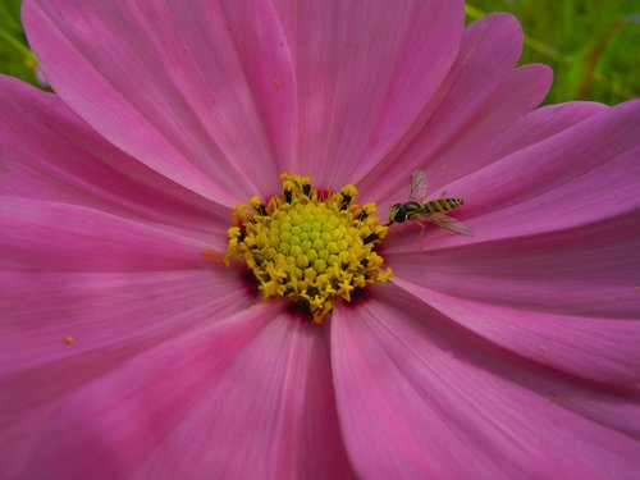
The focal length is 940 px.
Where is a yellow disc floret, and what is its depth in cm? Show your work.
Pixel: (309, 245)
Edges: (229, 228), (391, 272)
Size in pixels = √((391 - 229)² + (272 - 228)²) = 168 px
Actual size ≈ 1.7 cm
Distance = focal length · actual size / size in pixels = 940 · 1.7 / 168 = 9.5 cm
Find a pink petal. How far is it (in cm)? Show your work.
Pixel: (466, 109)
Edges: (379, 199), (520, 30)
Size in pixels = √((520 - 379)² + (199 - 30)²) = 220 px
Actual size ≈ 2.2 cm
Distance = focal length · actual size / size in pixels = 940 · 2.2 / 220 = 9.4 cm
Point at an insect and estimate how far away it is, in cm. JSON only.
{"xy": [426, 208], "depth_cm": 9.1}
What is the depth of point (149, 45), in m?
0.089
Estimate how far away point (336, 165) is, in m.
0.099
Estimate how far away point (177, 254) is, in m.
0.088
